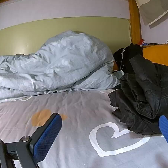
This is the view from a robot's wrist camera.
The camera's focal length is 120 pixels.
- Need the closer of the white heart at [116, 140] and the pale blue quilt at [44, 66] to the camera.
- The white heart, I think.
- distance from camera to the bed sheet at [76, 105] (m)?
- I'd say 0.444 metres.
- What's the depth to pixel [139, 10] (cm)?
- Depth: 81.5 centimetres.
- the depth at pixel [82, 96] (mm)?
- Roughly 539 millimetres.
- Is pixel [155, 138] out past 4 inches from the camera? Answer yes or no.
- Yes.
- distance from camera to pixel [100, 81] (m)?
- I'd estimate 0.591 metres.
